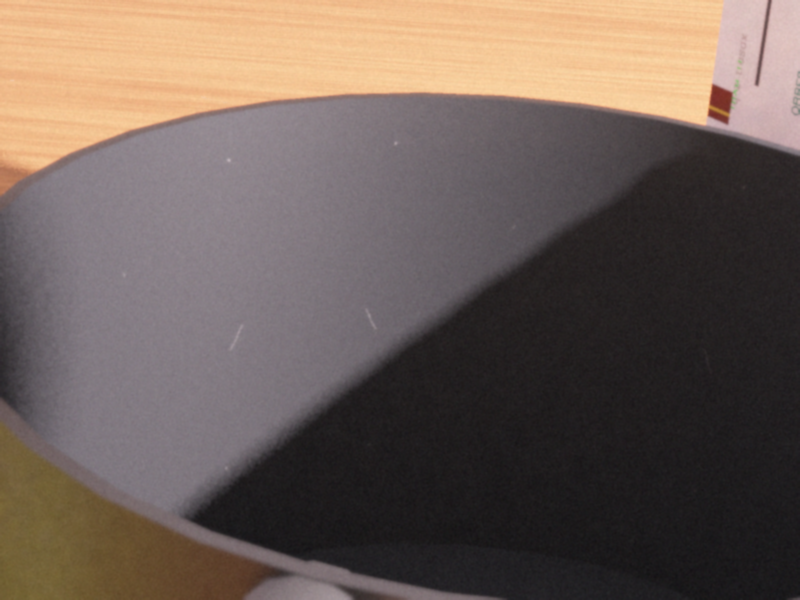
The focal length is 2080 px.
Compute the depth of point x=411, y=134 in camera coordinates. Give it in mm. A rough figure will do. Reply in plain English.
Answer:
About 450mm.
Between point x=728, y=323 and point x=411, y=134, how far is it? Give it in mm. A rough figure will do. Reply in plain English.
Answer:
About 80mm apart.
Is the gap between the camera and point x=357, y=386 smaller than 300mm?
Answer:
Nope
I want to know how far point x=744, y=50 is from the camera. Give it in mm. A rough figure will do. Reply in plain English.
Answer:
It's about 482mm away.
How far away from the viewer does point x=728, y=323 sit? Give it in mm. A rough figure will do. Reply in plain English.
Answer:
Estimated at 453mm.
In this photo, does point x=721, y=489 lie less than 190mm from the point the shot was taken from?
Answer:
Nope
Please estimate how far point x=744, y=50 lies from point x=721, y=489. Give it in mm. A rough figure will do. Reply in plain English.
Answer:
~102mm
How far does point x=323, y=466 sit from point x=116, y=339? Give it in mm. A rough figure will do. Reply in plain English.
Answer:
Close to 72mm.
